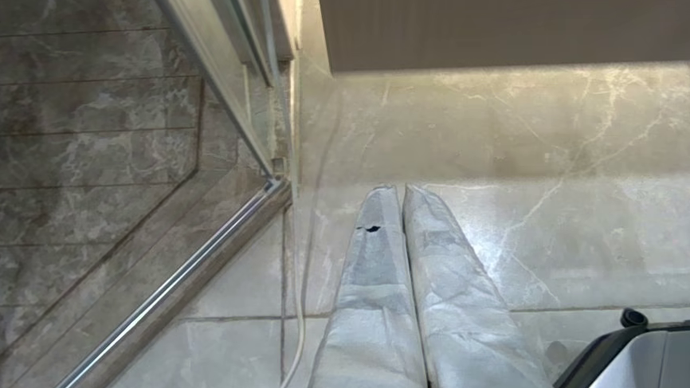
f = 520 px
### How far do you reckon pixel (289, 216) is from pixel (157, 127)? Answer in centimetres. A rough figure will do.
I'd say 22 centimeters.

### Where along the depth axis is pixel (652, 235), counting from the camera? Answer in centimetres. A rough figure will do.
67 centimeters or so.

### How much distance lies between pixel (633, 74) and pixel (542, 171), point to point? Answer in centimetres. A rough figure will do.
Best guess: 20 centimeters.

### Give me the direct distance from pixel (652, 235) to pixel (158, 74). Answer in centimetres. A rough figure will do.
About 71 centimeters.

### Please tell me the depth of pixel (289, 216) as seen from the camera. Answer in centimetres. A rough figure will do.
The depth is 70 centimeters.

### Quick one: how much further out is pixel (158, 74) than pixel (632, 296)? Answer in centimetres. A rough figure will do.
Approximately 11 centimeters.

